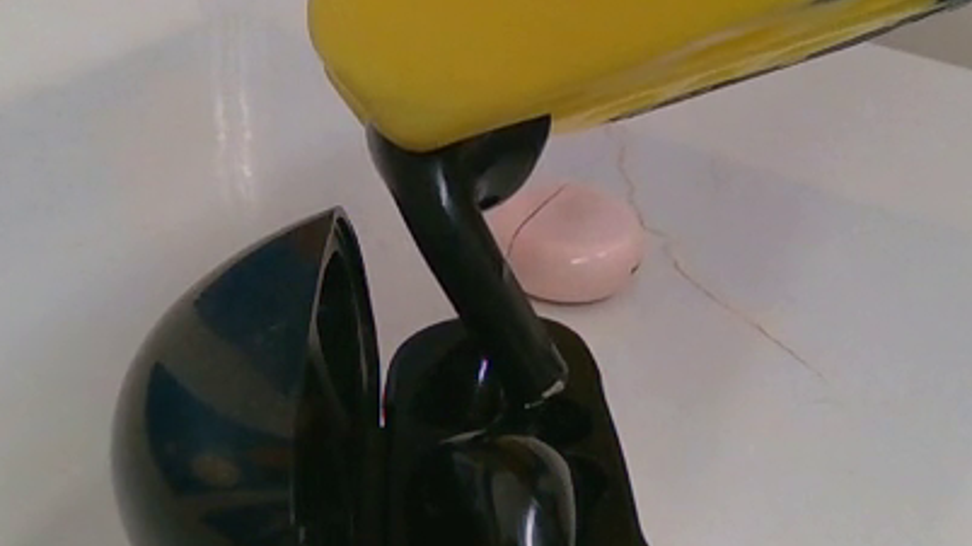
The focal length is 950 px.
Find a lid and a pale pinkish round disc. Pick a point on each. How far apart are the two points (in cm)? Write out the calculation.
Lid: pixel (247, 414), depth ≈ 7.3 cm
Pale pinkish round disc: pixel (569, 235), depth ≈ 28.2 cm
Gap across the image ≈ 4.4 cm
Depth gap = 28.2 - 7.3 = 20.9 cm
Straight-line distance = sqrt(gap across the image^2 + depth gap^2) = sqrt(4.4^2 + 20.9^2) = 21.4 cm
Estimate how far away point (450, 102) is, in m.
0.073
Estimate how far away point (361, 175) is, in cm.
33.7
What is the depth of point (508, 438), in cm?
7.5
